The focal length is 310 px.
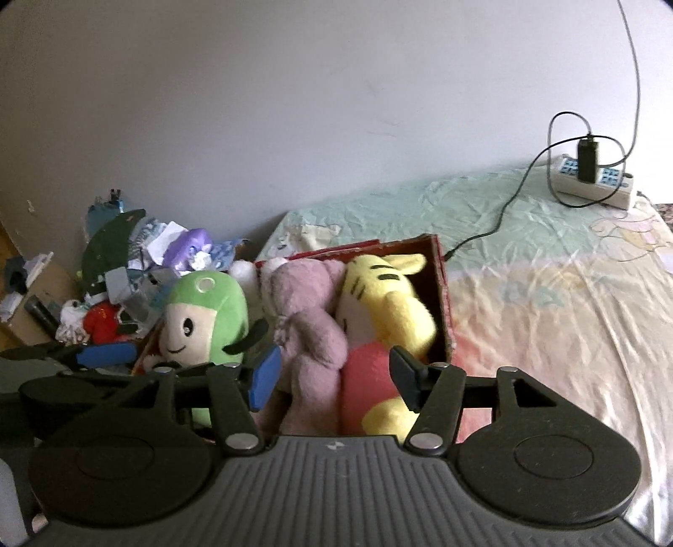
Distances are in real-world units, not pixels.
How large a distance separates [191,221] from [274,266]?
2.201 feet

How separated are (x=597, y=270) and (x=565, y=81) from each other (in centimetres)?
39.4

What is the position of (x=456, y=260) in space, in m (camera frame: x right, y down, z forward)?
(0.168, -0.019, 0.419)

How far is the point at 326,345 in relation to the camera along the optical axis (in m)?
0.208

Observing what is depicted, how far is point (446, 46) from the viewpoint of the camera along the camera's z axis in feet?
1.426

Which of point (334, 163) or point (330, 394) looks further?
point (334, 163)

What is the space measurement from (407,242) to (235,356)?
0.173 m

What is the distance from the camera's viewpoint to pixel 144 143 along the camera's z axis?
695 millimetres

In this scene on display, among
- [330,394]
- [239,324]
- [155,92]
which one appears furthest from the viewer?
[155,92]

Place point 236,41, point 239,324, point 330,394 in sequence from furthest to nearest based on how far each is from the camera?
point 236,41 → point 239,324 → point 330,394

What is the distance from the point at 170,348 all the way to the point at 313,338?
0.116 metres

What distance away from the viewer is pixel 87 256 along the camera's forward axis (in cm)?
64.6

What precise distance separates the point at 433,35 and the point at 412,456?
618mm

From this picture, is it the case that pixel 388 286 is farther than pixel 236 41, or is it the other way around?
pixel 236 41

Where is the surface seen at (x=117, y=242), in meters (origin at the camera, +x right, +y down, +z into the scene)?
(-0.544, -0.079, 0.642)

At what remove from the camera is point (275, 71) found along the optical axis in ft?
1.753

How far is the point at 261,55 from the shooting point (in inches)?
20.18

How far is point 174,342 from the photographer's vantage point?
0.714ft

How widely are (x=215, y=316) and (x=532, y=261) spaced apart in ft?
1.250

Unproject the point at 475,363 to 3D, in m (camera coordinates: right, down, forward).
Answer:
(0.143, 0.092, 0.292)

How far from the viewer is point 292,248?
593mm

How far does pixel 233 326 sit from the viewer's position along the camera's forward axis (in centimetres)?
23.1

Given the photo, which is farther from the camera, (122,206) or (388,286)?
(122,206)
